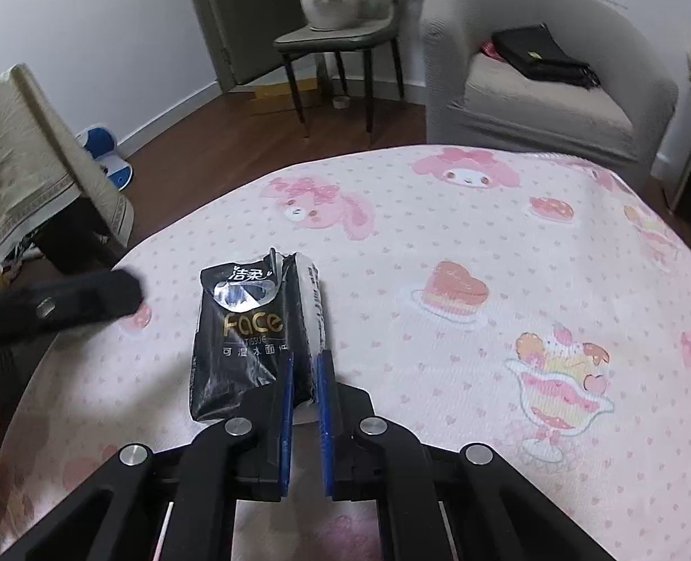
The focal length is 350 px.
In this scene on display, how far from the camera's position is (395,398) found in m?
0.130

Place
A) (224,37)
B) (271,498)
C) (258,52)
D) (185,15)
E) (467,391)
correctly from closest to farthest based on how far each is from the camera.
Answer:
(271,498), (467,391), (185,15), (224,37), (258,52)

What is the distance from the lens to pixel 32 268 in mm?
1076

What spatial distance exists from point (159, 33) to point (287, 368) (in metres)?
2.219

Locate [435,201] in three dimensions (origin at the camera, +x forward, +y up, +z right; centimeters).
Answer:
(19.9, 4.7, 5.5)

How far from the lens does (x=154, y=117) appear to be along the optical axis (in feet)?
5.416

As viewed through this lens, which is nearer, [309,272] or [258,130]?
[309,272]

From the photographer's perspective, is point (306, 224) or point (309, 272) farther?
point (306, 224)

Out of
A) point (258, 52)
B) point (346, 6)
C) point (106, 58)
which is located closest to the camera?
point (346, 6)

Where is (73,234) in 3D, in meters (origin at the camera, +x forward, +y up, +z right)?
(0.968, 0.168, -0.999)

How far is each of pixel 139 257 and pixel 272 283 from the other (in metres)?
0.122

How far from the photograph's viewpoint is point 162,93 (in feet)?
5.343

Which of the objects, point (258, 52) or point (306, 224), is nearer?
point (306, 224)

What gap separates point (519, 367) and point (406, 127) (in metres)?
1.363

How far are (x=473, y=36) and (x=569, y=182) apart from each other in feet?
3.143

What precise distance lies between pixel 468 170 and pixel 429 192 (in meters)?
0.037

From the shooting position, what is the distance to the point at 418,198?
0.202m

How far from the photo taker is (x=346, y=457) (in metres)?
0.074

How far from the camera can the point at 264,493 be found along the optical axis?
6.6 cm

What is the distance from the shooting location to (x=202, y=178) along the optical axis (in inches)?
49.53

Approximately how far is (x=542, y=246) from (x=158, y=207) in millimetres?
1336

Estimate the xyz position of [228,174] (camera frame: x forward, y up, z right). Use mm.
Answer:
(1244, 415, -453)

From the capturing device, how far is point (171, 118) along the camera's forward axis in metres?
1.748
